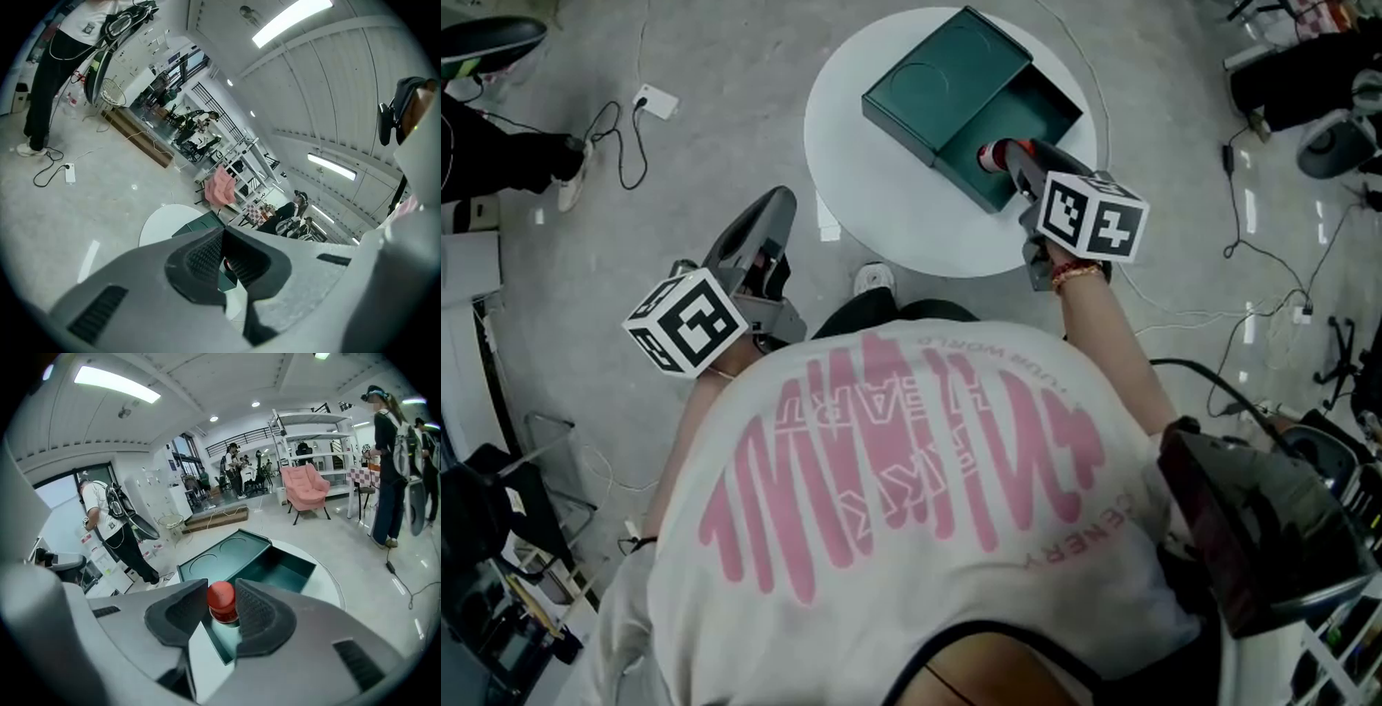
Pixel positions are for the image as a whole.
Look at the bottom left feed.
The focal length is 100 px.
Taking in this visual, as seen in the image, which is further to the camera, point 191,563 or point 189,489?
point 189,489

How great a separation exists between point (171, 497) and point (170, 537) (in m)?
1.164

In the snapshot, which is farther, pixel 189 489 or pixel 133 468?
pixel 189 489

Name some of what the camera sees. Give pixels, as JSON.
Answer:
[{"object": "small bottle", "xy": [223, 604]}]

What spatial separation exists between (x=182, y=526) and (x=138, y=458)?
2409 millimetres

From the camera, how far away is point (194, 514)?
11.254 feet

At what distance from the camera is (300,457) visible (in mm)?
1474

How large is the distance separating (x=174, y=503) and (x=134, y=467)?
1503 mm

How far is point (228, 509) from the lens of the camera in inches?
108.38

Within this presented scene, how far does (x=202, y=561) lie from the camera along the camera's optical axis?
0.961 ft

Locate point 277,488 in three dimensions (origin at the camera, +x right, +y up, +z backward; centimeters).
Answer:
(135.4, 98.4, -227.8)

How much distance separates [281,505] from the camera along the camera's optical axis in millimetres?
2309

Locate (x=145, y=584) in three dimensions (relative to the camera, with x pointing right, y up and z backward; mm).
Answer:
(-1293, -945, -1416)

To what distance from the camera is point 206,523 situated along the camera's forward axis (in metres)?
2.613

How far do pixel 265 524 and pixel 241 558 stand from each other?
176.3 cm

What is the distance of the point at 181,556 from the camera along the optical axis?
187.8 cm

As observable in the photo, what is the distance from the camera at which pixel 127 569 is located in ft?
4.749

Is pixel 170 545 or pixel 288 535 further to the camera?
pixel 170 545
